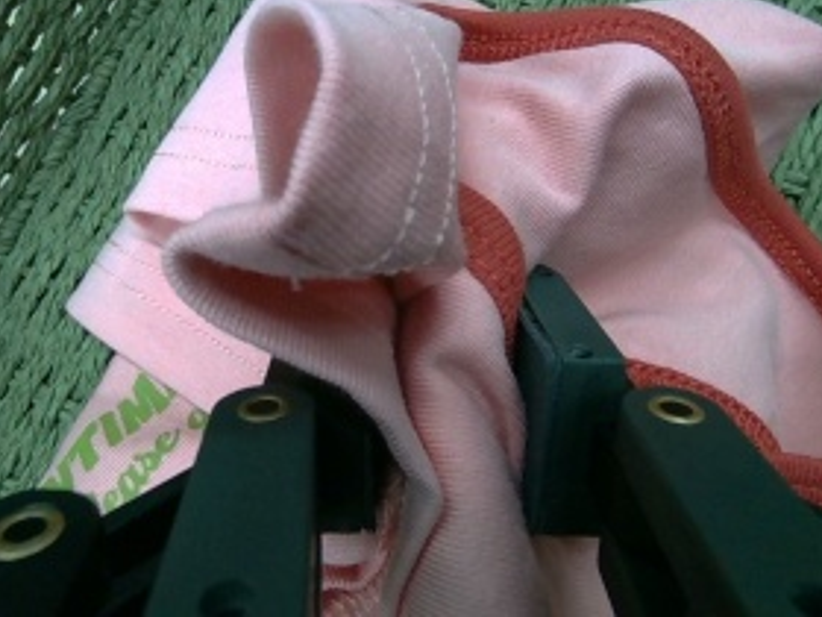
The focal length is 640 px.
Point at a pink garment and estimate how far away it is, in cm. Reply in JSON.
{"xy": [400, 233], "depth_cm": 7.2}
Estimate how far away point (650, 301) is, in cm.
10.7
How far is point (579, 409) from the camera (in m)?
0.07
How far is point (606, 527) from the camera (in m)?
0.07
